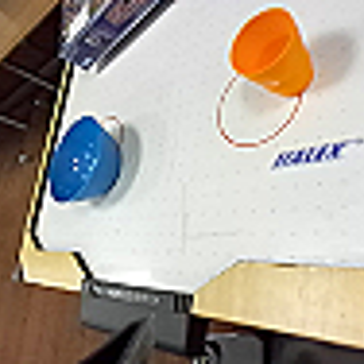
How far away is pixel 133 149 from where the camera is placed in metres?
0.610

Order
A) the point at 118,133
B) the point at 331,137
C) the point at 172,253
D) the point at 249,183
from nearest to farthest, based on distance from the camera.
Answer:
the point at 331,137 < the point at 249,183 < the point at 172,253 < the point at 118,133

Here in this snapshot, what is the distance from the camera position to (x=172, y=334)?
1.371 feet

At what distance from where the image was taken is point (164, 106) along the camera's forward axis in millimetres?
579

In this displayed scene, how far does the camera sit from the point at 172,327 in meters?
0.420

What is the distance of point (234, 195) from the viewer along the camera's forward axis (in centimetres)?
42.6

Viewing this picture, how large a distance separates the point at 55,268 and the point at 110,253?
5.47 inches

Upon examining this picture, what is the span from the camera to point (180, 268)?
458 millimetres

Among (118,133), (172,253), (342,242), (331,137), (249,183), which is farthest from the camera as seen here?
(118,133)

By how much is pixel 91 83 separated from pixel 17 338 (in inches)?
87.18

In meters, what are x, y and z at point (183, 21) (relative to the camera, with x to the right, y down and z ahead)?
(0.004, -0.281, 0.613)

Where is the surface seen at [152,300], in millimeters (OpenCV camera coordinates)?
(-35, 148, 442)

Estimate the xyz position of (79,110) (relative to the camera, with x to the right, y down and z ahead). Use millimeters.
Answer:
(-228, -161, 805)

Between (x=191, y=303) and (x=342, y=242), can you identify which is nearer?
(x=342, y=242)

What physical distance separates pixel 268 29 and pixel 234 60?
0.172 ft

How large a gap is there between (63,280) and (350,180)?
1.636ft

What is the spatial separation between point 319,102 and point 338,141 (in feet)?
0.177

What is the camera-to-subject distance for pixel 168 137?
21.64 inches

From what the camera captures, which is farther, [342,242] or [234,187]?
[234,187]

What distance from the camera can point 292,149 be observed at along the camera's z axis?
1.257 ft

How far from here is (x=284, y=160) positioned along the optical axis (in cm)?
38.6

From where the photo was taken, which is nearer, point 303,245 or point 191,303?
point 303,245

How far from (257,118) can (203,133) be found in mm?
91
